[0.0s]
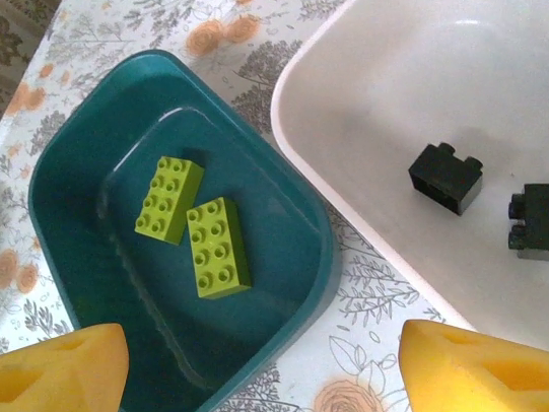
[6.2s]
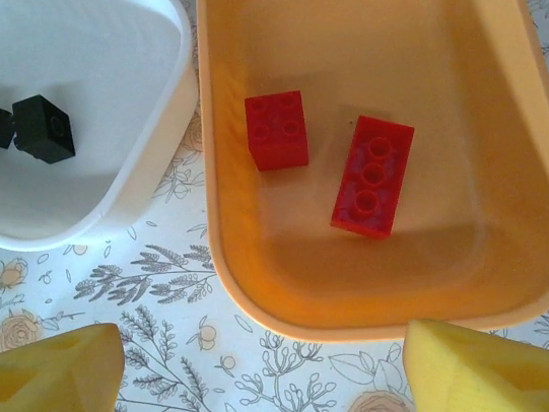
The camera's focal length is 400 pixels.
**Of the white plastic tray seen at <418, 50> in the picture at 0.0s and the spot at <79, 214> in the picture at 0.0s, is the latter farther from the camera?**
Yes.

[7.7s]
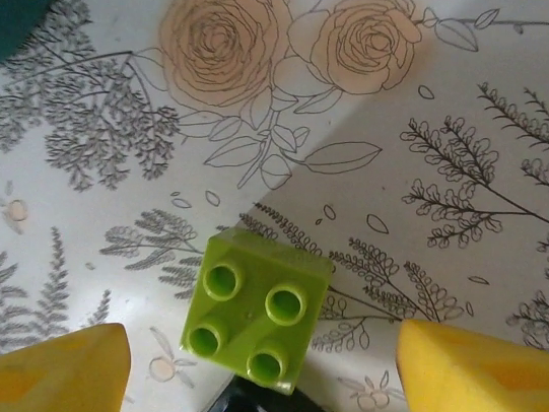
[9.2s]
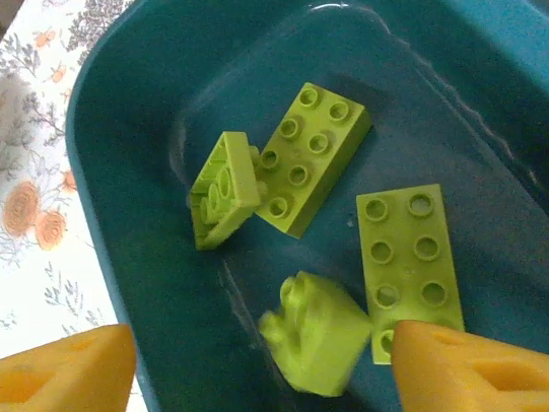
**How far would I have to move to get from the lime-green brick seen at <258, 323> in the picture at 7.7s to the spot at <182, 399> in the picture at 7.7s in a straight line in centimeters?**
5.1 cm.

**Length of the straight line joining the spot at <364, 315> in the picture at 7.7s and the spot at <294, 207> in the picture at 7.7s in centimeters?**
3.6 cm.

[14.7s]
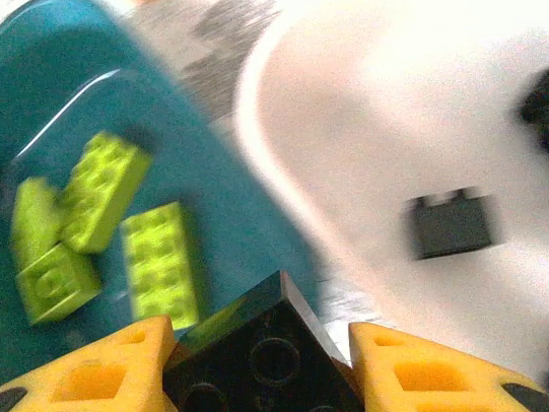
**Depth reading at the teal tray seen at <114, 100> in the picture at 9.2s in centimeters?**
18.9 cm.

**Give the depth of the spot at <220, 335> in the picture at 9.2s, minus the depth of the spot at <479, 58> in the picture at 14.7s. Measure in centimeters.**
-2.6 cm.

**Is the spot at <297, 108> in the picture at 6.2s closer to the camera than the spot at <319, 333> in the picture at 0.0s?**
Yes.

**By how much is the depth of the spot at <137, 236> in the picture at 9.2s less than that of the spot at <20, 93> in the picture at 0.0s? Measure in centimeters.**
30.9 cm.

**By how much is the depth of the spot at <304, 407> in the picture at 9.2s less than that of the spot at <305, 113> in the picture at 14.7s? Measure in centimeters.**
3.3 cm.

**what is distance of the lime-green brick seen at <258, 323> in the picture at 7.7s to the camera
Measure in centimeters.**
9.7 cm.

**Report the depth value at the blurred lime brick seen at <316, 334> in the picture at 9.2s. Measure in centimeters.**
13.8 cm.

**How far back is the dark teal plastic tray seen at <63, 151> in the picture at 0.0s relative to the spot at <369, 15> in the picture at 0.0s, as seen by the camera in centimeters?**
7.7 cm.

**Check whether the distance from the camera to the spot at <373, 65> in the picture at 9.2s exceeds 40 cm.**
No.

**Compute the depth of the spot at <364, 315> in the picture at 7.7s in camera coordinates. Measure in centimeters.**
11.2 cm.

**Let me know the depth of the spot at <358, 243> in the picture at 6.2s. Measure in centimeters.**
23.5 cm.

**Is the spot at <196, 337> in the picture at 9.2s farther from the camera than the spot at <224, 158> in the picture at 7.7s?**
Yes.

